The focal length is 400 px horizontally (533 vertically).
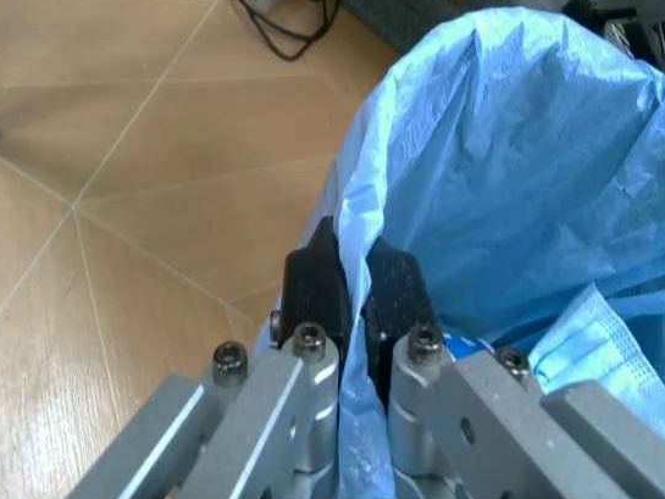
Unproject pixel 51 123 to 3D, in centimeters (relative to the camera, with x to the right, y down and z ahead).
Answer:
(-34.9, -11.7, 46.8)

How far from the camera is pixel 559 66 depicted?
0.154 metres

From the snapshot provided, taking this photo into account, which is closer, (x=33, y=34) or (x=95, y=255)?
(x=95, y=255)

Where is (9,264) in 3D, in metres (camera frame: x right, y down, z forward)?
(-0.339, 0.012, 0.393)

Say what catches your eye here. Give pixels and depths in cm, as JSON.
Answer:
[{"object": "face mask", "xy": [608, 338], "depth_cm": 19.1}]

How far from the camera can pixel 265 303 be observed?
0.509 meters

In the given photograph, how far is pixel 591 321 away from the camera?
7.70 inches

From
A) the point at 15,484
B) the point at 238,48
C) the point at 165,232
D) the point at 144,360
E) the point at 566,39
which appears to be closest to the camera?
the point at 566,39

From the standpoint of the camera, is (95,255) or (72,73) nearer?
(95,255)

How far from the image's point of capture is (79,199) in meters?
0.450

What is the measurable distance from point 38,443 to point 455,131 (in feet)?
1.355

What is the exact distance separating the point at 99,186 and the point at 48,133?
79mm

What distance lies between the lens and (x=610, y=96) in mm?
161

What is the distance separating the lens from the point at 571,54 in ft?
0.501

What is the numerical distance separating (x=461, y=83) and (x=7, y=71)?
0.570 m

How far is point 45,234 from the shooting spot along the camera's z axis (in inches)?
16.51

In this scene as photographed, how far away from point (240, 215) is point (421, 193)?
40.7 centimetres

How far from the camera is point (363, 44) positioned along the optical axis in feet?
2.712
